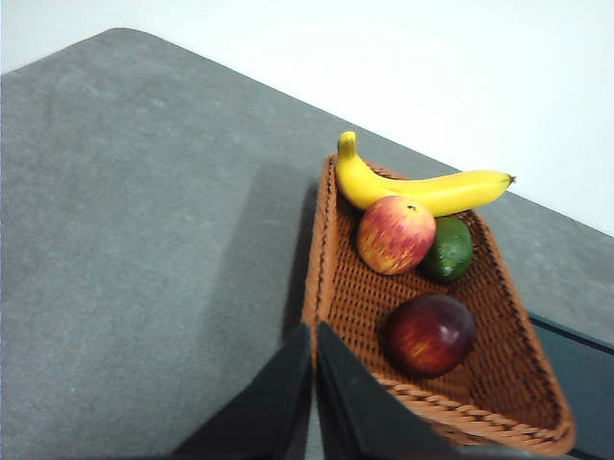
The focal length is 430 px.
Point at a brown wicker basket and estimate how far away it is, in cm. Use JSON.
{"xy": [498, 403], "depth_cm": 33.1}
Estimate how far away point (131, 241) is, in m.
0.339
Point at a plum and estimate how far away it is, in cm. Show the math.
Location: (431, 333)
Edge pixels: (390, 363), (466, 306)
Size in the image = √((466 − 390)² + (363 − 306)²) = 95 px
Real size ≈ 7.1 cm
Distance from the camera = focal length × real size / size in the image = 430 × 7.1 / 95 = 32.1 cm
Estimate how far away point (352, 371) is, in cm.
9.2
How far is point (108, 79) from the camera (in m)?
0.522
